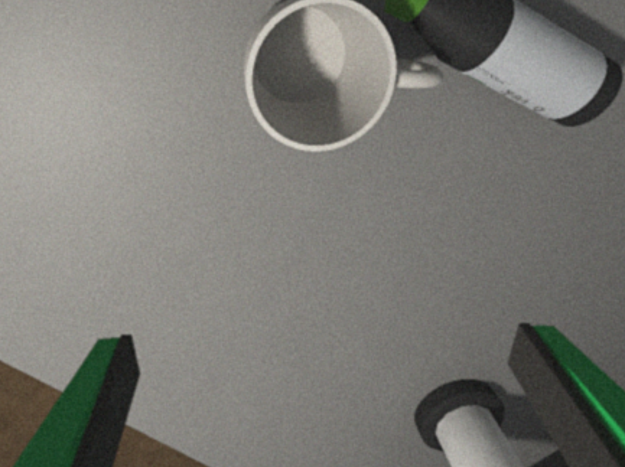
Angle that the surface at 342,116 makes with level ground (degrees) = 86
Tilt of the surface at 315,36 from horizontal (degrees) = 0
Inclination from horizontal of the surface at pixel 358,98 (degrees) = 86
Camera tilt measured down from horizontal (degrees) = 57
